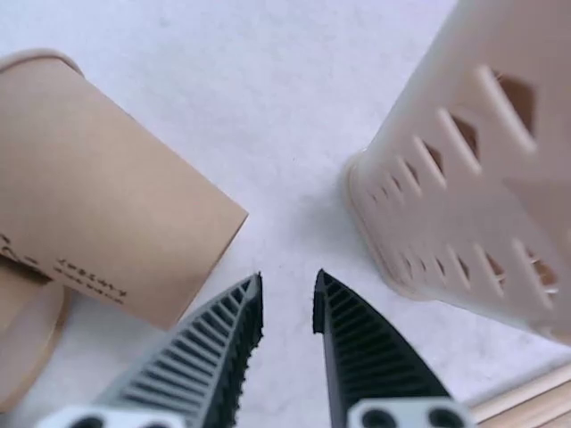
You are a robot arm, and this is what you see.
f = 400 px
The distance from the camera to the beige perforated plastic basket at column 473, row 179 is 3.3 inches.
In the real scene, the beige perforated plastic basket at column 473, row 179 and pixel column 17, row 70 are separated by 4.9 inches, point to point.
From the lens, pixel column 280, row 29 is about 7.1 inches away.
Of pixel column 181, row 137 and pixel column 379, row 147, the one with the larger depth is pixel column 181, row 137.
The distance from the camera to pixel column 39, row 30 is 7.0 inches.
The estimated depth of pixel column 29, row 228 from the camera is 4.7 inches.
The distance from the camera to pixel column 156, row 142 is 5.4 inches.
